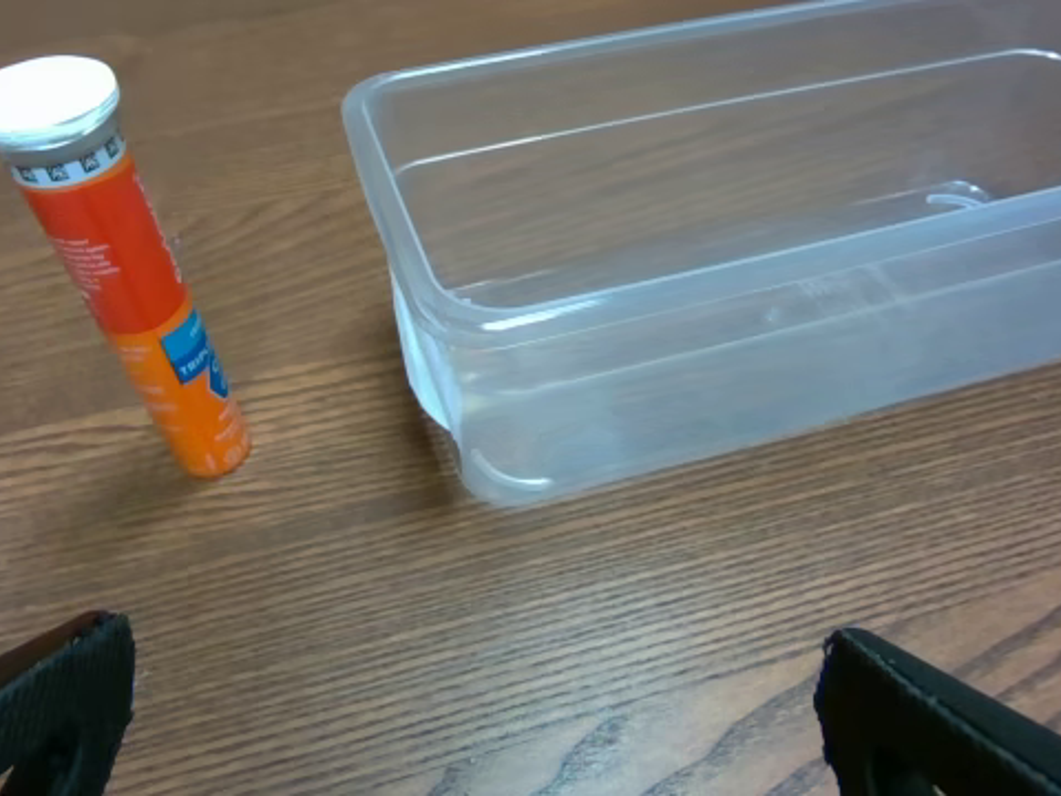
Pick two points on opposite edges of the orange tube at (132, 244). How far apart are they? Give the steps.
True size ≈ 12.0 cm
Edges: (15, 64), (240, 411)
Size in pixels = √((240 - 15)² + (411 - 64)²) = 414 px
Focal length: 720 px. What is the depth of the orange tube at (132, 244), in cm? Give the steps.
Depth = focal length × true size / size in pixels = 720 × 12.0 / 414 = 20.9 cm
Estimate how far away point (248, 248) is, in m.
0.346
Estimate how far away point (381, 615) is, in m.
0.224
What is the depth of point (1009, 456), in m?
0.256
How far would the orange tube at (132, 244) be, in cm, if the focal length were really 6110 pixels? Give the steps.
Depth = focal length × true size / size in pixels = 6110 × 12.0 / 414 = 177.1 cm
